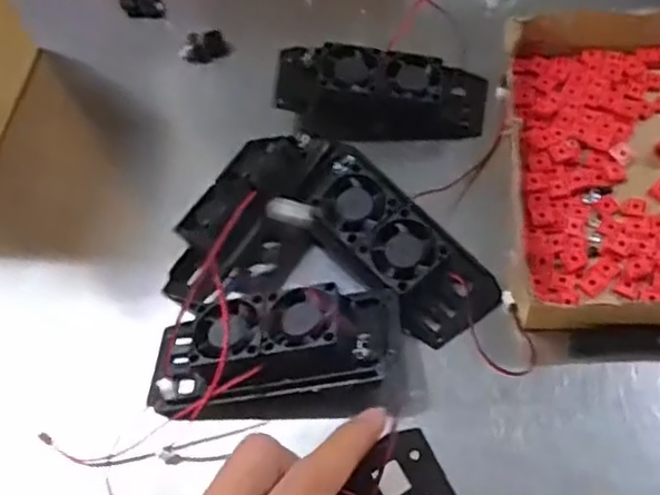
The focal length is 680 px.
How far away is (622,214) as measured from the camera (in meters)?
0.40

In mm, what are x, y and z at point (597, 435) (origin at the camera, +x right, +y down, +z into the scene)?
(138, 97, 330)

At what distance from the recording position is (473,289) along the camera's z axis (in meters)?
0.39

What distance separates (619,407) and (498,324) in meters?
0.08

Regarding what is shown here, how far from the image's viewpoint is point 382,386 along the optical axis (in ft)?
1.19

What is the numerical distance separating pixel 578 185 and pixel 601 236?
0.130 feet

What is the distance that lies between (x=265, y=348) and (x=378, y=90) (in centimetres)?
19.3

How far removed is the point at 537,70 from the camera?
0.47 meters

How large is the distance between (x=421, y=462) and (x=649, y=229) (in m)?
0.22

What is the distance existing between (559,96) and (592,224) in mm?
103

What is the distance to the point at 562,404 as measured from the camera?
342mm

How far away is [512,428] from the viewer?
342mm

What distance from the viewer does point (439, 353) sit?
37.4cm

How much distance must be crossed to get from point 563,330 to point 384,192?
0.13 m

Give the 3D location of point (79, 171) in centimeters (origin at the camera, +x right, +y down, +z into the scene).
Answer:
(-19.3, -5.6, 58.2)

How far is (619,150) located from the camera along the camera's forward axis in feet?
1.40

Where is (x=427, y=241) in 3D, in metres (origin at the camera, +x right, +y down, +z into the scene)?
(0.057, -0.003, 0.386)

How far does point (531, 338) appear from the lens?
1.217ft
